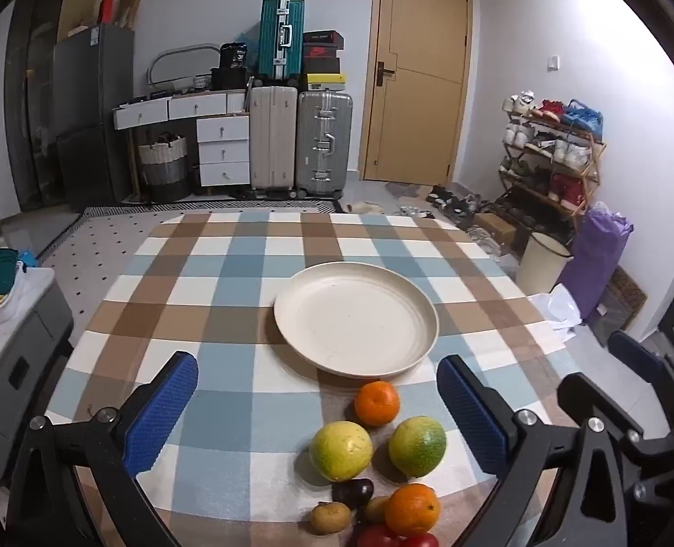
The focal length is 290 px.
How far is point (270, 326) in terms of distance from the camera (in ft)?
1.12

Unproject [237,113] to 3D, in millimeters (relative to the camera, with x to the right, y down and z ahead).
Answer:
(-627, -1041, 1568)

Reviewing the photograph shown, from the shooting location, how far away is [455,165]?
8.333 ft

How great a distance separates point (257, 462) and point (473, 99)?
9.794 feet

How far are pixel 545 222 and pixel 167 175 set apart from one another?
2462 mm

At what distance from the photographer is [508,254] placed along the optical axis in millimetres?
1582

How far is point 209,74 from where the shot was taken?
155.9cm

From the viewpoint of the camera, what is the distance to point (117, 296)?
335 millimetres

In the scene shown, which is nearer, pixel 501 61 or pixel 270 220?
pixel 270 220

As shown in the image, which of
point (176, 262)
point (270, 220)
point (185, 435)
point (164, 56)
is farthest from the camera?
point (164, 56)

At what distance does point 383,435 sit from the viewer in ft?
0.78

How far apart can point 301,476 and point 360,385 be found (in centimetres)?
11.6

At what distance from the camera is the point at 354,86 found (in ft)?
6.53

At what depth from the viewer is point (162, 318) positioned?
0.32m

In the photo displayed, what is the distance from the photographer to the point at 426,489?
0.498ft

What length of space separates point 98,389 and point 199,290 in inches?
8.05

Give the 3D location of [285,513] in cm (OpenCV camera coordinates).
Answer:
(-3.6, 19.1, 16.5)

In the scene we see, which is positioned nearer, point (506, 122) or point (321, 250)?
point (321, 250)

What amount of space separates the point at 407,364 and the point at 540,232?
1542mm

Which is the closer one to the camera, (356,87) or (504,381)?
(504,381)

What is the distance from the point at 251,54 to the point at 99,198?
5.065ft

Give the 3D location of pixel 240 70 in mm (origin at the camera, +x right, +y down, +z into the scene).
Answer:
(-597, -1317, 1430)

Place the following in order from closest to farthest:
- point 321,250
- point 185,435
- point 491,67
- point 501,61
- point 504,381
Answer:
point 185,435, point 504,381, point 321,250, point 501,61, point 491,67
